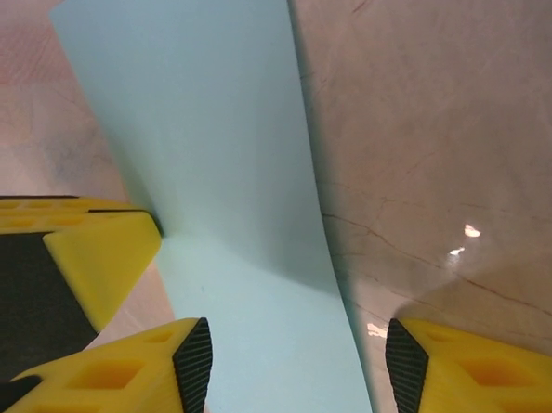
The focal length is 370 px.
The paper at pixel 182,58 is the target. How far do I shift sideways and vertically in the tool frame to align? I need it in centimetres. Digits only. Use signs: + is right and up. -3.2, 6.3
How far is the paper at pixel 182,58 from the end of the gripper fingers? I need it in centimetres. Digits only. 8.0
